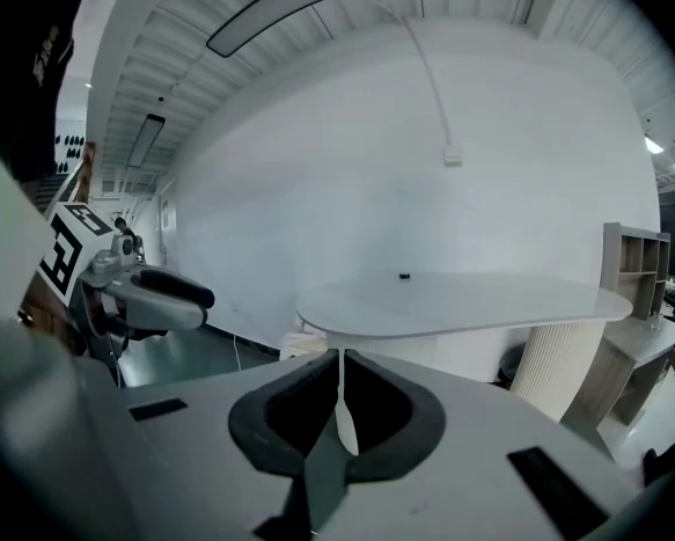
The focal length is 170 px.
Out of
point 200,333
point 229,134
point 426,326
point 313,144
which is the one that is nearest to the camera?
point 426,326

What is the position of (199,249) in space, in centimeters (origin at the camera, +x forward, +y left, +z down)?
(165.5, 153.8, -21.9)

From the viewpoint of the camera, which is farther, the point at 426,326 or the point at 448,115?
the point at 448,115

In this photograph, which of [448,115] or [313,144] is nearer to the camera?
[448,115]

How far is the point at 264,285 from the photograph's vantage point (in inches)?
50.92

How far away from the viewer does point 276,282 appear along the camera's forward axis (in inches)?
48.72

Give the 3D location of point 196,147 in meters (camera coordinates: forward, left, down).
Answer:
(1.518, 1.747, -1.486)

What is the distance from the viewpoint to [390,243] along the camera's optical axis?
0.876 metres

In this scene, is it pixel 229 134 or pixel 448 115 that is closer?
pixel 448 115

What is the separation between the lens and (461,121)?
60.7cm

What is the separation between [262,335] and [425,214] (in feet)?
4.963

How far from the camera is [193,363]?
4.339 feet

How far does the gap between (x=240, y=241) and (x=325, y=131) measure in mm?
1058

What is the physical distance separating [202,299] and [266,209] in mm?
1145

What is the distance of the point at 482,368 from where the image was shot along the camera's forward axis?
2.532 ft

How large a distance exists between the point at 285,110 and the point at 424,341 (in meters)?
1.615

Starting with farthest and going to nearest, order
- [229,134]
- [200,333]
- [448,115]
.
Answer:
[200,333] → [229,134] → [448,115]

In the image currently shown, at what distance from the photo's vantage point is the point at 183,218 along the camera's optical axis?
1774 mm

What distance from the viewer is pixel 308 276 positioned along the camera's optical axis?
1.111 metres

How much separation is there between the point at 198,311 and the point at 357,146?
1.050m

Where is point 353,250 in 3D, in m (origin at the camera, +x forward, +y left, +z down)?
(0.963, -0.090, -0.109)

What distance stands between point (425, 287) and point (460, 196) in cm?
50.9

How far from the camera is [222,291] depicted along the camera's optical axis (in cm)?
156.3
